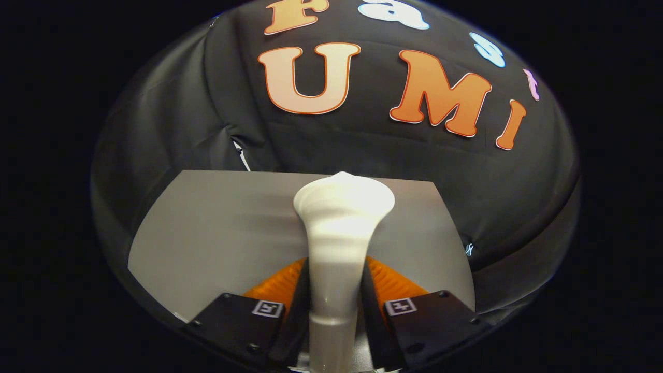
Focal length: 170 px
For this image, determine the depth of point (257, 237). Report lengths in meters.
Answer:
0.158
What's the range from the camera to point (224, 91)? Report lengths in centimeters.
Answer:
46.0
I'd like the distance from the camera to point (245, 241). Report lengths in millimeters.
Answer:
152
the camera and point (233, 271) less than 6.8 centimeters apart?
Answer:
nope
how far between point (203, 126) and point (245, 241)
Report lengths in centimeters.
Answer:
65.8
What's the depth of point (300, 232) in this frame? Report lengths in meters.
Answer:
0.169
